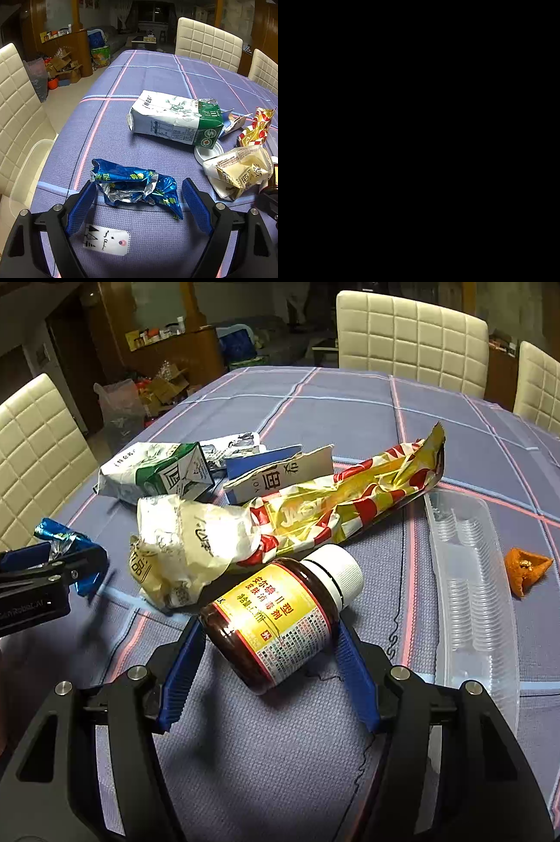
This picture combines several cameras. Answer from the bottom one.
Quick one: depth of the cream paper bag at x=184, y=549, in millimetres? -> 105
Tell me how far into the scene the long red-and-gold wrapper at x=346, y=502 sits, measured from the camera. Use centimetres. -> 15.0
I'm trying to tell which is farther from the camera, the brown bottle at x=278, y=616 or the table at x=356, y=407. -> table
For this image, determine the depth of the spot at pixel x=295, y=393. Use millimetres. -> 329
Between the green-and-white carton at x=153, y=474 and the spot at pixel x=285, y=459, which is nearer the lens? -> green-and-white carton at x=153, y=474
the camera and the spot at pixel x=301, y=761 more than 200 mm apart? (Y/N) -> N
